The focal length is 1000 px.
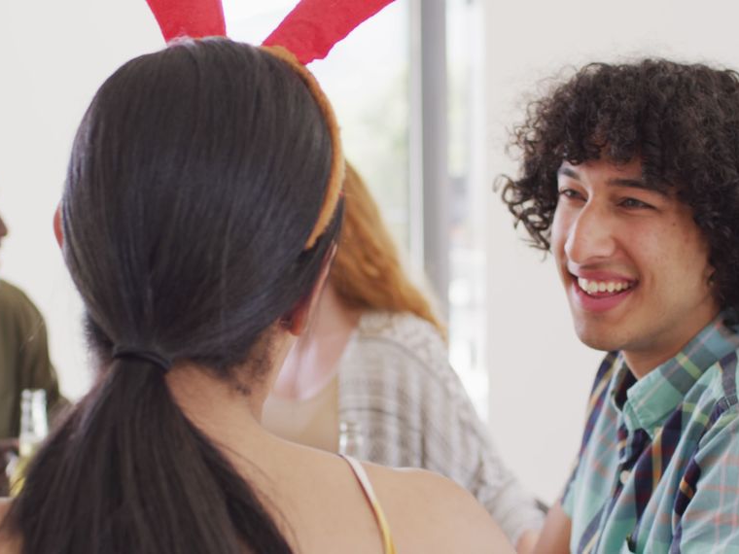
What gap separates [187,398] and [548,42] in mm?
2638

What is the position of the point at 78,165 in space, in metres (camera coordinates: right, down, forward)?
(-0.21, -0.08, 0.74)

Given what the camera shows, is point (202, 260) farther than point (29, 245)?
No

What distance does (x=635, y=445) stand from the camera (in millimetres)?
1344

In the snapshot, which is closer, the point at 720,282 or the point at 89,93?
the point at 720,282

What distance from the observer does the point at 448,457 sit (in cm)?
188

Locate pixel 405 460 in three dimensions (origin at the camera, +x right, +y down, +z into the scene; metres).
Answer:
(0.07, 0.35, 1.89)

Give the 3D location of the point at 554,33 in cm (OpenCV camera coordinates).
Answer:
(58, -77, 315)

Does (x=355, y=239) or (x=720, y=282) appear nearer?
(x=720, y=282)

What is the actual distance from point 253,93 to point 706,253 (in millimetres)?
842

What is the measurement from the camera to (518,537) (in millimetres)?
1733

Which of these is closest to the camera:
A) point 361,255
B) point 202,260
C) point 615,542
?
point 202,260

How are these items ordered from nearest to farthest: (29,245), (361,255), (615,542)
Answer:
(615,542) < (361,255) < (29,245)

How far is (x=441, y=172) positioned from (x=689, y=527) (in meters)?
2.76

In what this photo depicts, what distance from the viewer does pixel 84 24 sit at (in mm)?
2952

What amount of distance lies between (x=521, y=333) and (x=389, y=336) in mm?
1473

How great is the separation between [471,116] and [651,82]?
2.45m

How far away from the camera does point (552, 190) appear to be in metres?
1.63

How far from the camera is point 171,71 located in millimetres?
742

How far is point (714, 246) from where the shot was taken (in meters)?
1.36

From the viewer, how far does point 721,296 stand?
137 cm

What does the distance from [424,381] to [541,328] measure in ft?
4.78

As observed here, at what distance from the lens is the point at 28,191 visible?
2.90 meters
